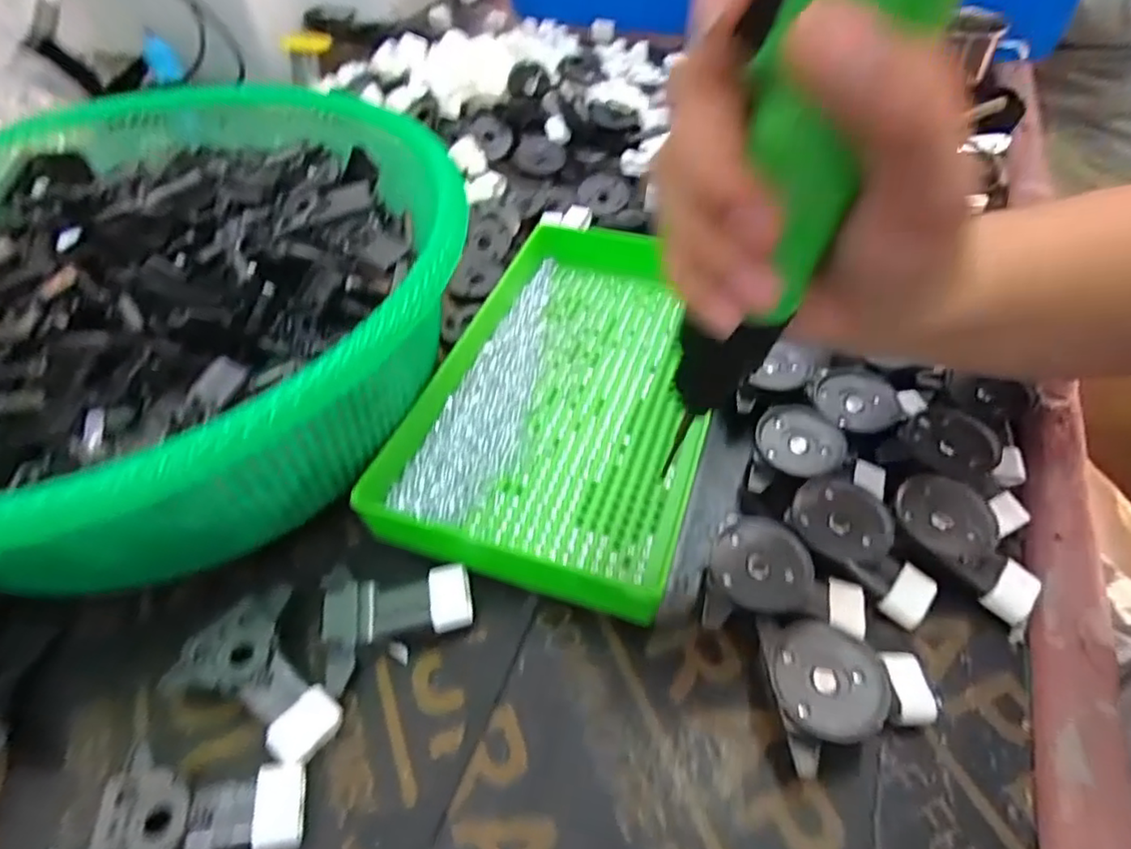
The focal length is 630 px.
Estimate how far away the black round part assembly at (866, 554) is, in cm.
28.4
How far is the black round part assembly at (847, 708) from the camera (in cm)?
25.0
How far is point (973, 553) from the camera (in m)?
0.274
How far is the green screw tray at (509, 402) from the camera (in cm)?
35.8
